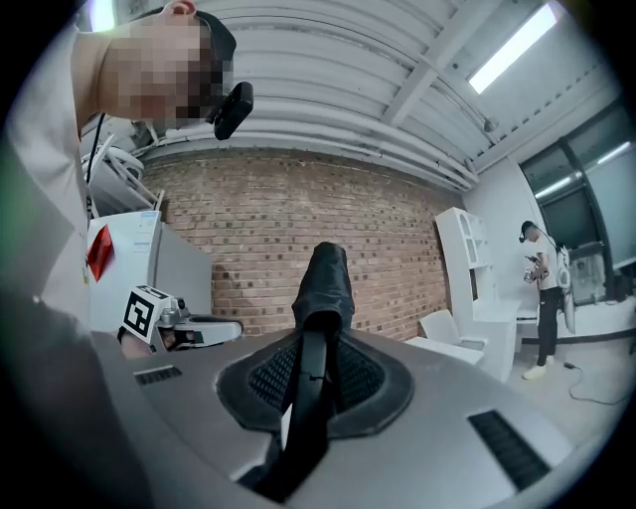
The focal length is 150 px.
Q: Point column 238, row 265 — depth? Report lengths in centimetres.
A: 92 centimetres
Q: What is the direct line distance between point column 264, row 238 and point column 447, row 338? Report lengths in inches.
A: 72 inches
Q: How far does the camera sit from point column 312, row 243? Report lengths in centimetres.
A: 109 centimetres
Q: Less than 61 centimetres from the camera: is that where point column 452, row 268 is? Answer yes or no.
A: No
